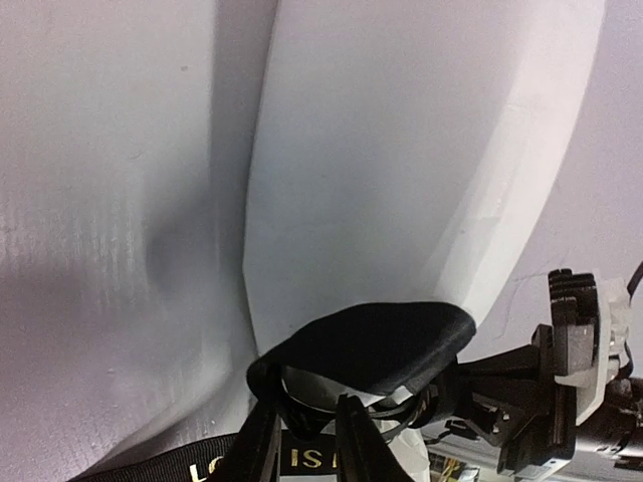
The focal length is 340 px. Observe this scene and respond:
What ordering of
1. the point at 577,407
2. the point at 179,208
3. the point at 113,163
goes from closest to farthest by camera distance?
the point at 113,163 → the point at 179,208 → the point at 577,407

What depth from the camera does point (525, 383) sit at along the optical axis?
165 mm

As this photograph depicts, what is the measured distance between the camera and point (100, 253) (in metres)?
0.069

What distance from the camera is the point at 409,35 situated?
65 millimetres

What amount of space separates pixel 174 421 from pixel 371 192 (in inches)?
3.78

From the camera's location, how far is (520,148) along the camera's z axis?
6.2 centimetres

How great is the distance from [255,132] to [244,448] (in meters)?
0.089

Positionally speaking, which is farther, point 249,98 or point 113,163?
point 249,98

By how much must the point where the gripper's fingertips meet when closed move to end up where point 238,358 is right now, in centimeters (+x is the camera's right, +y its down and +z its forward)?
(-2.9, -0.4, 2.9)

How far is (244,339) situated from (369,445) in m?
0.073

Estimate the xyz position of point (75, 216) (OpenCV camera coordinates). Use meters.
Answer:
(-0.052, -0.004, 0.062)

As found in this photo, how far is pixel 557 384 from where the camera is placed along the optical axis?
153mm

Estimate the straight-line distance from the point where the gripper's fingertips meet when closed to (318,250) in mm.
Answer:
48

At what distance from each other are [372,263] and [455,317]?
0.025m

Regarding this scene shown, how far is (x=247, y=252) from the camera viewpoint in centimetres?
11.5

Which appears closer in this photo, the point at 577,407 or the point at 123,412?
the point at 123,412

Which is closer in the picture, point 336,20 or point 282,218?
point 336,20

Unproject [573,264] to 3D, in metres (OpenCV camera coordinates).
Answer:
(0.456, 0.052, 0.479)

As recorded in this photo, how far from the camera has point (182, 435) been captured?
0.101 m

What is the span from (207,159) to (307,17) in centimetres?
4.9

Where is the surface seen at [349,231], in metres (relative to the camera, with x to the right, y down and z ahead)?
(0.009, -0.001, 0.087)

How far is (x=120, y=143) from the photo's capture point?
68mm

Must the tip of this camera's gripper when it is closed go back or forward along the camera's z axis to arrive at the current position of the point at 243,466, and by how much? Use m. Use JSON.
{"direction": "back", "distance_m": 0.037}

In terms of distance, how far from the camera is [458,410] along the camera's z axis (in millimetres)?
193

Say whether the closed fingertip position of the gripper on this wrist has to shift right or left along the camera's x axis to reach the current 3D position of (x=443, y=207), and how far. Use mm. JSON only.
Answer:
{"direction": "right", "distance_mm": 29}

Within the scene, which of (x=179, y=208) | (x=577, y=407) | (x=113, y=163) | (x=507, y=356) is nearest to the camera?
(x=113, y=163)
